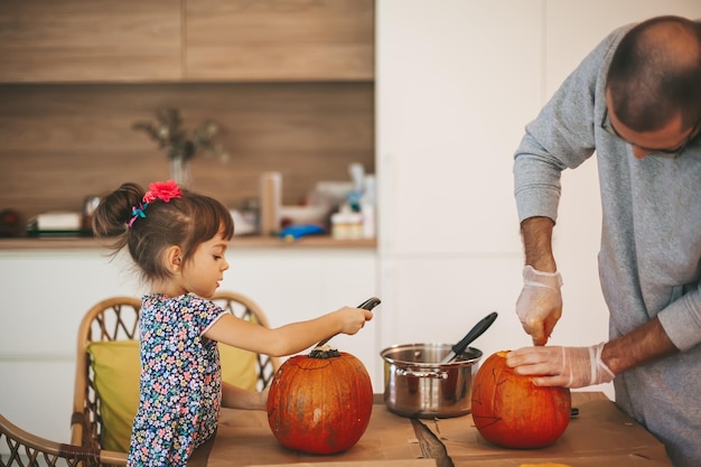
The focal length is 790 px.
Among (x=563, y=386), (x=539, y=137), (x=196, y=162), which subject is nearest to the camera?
(x=563, y=386)

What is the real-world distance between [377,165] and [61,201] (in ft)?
5.07

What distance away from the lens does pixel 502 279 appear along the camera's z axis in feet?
9.88

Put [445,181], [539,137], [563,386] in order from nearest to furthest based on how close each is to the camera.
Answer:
[563,386], [539,137], [445,181]

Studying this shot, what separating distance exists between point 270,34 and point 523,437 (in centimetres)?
233

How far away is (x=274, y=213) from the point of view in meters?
3.25

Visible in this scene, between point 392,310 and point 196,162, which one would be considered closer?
point 392,310

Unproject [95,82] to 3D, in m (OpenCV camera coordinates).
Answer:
(-1.05, -0.62, 3.25)

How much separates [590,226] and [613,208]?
5.31ft

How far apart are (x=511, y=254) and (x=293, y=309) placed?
0.86 meters

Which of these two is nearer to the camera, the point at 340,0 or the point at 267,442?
the point at 267,442

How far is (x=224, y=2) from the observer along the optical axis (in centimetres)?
318

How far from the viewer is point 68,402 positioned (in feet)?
10.1

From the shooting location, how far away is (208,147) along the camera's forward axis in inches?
138

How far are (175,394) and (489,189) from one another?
1.84 metres

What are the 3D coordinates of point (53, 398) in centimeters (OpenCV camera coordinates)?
(-116, 64, 308)

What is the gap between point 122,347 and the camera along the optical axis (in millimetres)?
1935

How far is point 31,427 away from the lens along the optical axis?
3.07m

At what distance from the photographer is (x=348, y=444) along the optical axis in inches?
49.9

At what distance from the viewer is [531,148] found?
1.60 metres

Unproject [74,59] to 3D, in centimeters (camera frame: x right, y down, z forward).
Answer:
(-112, -71, 321)

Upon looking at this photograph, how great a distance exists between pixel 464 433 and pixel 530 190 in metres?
0.51

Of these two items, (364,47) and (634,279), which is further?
(364,47)
